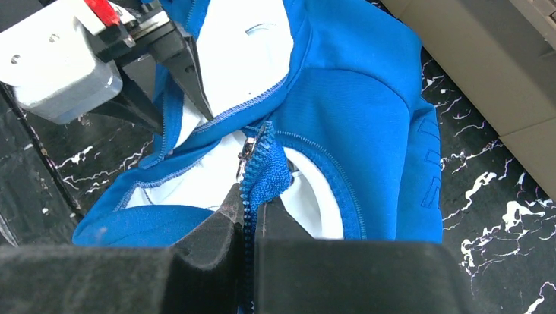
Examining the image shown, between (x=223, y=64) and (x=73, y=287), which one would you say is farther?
(x=223, y=64)

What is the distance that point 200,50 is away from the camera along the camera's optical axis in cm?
29.6

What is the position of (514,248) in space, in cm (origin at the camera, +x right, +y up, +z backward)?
(28.4, -11.0, -39.8)

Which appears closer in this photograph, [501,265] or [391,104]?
[391,104]

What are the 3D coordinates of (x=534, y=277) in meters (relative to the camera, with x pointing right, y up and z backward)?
(0.304, -0.142, -0.393)

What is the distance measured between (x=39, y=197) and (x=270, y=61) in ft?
0.971

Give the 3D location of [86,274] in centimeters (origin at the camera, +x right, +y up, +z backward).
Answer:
(-1.9, -1.2, -3.2)

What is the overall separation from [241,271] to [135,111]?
0.206m

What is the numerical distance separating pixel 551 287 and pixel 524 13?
320mm

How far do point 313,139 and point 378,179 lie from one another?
0.237 feet

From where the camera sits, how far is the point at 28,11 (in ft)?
1.297

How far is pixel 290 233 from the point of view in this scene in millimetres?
87

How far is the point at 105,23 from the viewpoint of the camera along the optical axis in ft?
0.519

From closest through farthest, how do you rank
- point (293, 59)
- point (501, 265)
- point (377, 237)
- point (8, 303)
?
1. point (8, 303)
2. point (377, 237)
3. point (293, 59)
4. point (501, 265)

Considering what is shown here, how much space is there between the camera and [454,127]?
42.2 centimetres

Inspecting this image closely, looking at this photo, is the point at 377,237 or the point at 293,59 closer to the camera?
the point at 377,237

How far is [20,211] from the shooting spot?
352mm

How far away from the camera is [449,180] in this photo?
0.406 m

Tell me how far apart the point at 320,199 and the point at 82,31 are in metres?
0.220

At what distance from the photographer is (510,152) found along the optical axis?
0.422 m

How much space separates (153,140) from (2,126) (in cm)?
17.3

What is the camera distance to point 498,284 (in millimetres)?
387

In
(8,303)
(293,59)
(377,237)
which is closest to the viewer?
(8,303)
